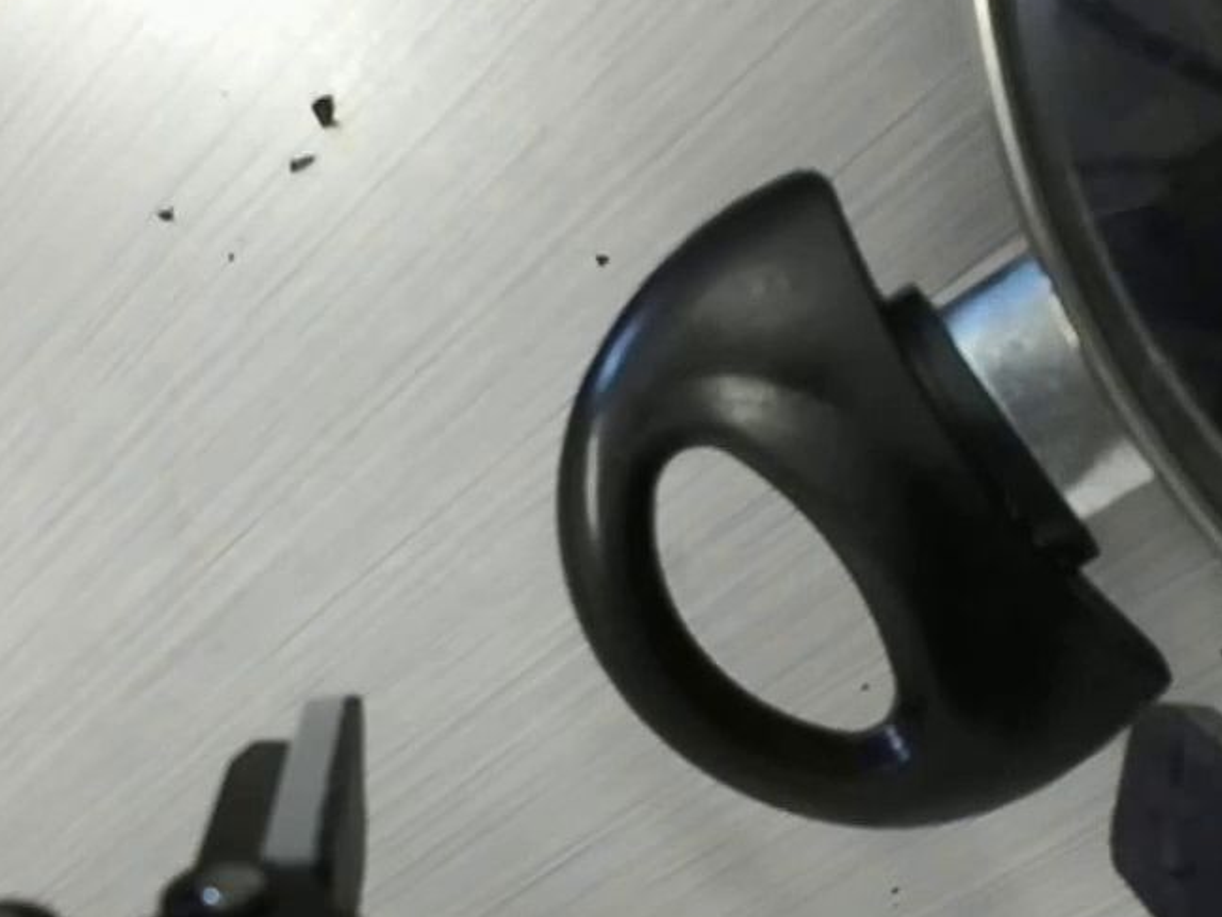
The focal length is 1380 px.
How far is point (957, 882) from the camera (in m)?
0.30
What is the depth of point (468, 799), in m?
0.33
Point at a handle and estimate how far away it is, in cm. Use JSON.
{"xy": [764, 365], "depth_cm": 16.1}
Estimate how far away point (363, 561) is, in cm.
30.9
